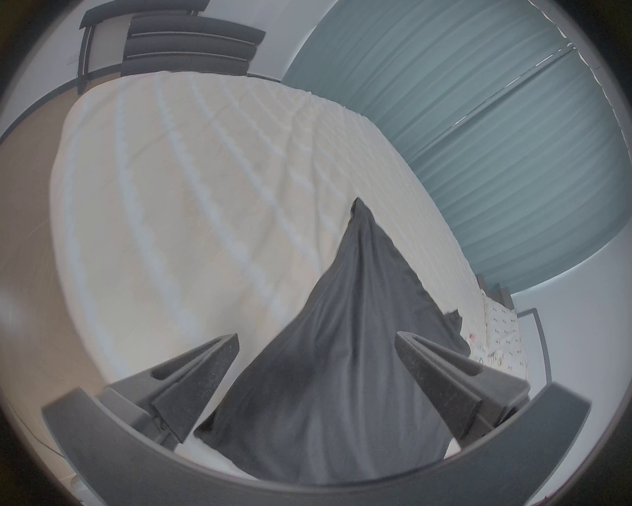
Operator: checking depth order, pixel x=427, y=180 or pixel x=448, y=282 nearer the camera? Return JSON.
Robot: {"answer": "pixel x=448, y=282"}
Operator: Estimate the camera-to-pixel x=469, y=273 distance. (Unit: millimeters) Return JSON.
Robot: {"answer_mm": 914}
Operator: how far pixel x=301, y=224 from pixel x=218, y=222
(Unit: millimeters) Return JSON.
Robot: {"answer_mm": 107}
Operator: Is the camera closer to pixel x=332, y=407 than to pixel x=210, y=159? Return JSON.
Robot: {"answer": true}
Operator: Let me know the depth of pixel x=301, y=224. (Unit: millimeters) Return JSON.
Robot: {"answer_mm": 232}
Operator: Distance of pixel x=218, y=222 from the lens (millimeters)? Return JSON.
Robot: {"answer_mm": 168}
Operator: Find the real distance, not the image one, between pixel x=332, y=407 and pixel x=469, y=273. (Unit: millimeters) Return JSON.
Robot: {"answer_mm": 1286}
